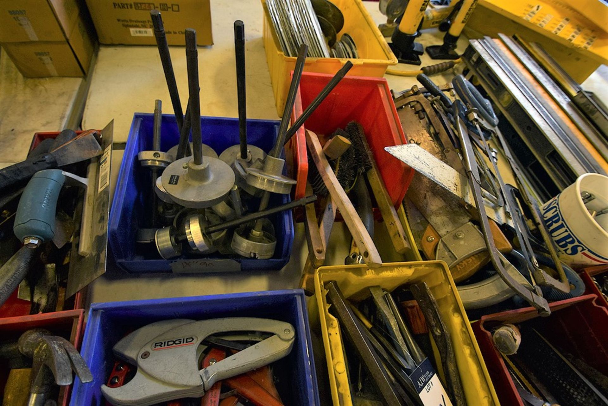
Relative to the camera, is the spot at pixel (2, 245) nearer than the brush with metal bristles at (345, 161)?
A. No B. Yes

B

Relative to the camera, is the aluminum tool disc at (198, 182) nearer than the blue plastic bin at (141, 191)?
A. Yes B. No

A

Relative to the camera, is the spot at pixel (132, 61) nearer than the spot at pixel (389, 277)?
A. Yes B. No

B

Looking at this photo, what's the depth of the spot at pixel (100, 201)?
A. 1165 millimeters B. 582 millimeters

B

